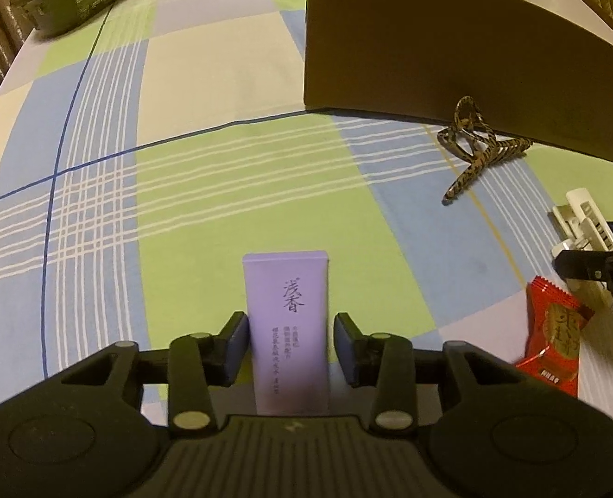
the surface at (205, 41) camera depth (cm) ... 28.6
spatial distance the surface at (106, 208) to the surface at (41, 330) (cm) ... 9.2
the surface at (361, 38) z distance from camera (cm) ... 18.5
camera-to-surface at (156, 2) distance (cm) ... 33.5
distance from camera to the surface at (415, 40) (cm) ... 18.1
